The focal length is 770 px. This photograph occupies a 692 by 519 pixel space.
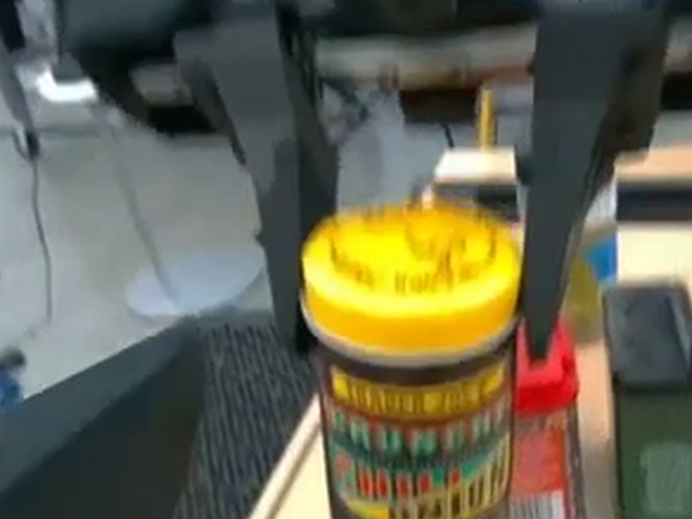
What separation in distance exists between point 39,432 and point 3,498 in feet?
0.03

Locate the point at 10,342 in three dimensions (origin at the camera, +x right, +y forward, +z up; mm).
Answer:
(-942, 2231, -231)

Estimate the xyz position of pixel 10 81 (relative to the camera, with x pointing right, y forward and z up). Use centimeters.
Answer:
(-146.4, 340.3, 78.3)

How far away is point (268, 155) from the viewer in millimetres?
193

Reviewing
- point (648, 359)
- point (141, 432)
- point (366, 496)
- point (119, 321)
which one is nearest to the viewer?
point (141, 432)

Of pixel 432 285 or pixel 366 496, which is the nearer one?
pixel 432 285

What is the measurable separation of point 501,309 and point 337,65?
3.41 inches

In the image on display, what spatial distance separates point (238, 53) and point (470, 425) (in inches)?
4.22

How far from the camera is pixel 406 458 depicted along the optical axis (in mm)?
175

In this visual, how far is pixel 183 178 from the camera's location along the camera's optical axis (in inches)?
116.01

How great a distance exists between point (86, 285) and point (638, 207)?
200.7cm

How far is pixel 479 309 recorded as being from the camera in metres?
0.16

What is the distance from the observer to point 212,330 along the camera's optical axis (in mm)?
1003

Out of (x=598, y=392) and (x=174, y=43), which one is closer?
(x=174, y=43)

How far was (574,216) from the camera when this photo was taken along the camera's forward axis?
6.61 inches

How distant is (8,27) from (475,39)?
12.303 feet

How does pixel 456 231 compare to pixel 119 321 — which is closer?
pixel 456 231

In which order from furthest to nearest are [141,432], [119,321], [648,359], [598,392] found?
1. [119,321]
2. [598,392]
3. [648,359]
4. [141,432]

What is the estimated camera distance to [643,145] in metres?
0.20

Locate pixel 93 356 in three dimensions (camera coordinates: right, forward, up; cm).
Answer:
(-66.4, 208.6, -25.4)

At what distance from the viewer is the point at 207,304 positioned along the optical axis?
6.965ft

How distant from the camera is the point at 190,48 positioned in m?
0.20

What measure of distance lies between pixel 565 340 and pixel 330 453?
11.5 centimetres
